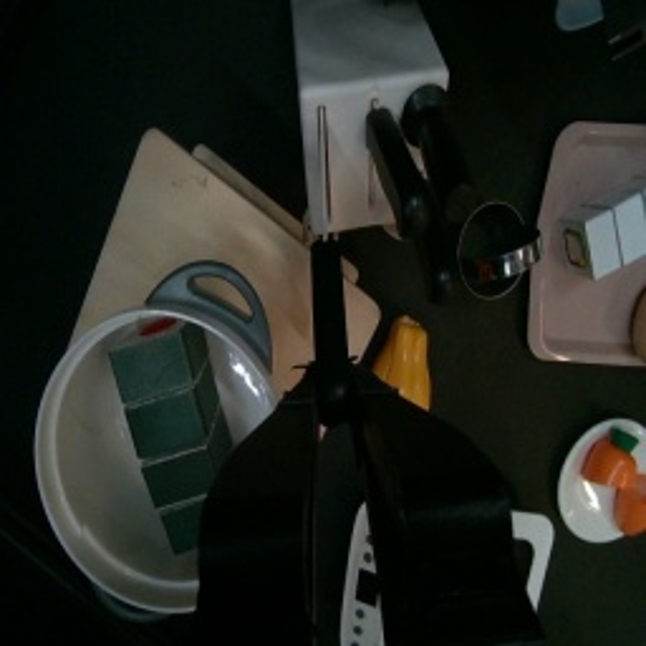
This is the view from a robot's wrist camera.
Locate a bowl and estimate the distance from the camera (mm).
(76, 480), 191 millimeters

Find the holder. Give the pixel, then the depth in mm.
(352, 76), 161 millimeters

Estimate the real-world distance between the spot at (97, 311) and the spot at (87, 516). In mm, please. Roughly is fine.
Roughly 81 millimeters

